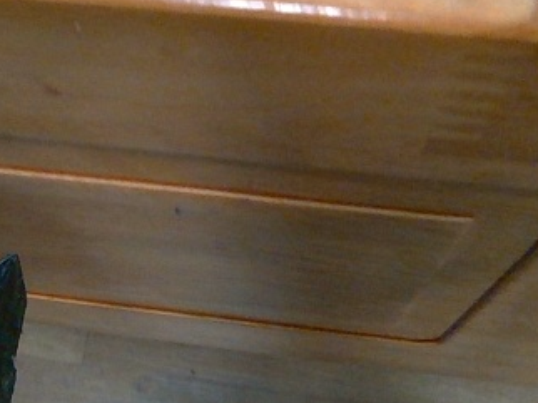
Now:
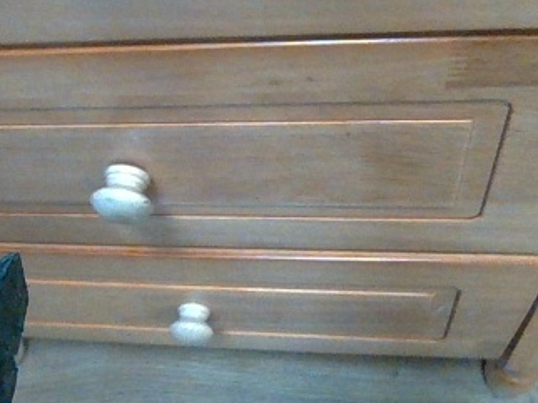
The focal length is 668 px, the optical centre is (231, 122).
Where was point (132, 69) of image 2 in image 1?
out of view
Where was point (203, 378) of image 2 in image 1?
hidden
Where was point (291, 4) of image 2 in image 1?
out of view
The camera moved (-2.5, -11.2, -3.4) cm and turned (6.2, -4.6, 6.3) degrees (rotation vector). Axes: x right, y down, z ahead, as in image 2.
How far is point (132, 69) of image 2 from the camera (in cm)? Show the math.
In image 1: out of view, so can't triangulate
Estimated depth ≈ 22.0 cm
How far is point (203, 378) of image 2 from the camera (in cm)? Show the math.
In image 1: hidden, so can't triangulate
Estimated depth ≈ 54.7 cm
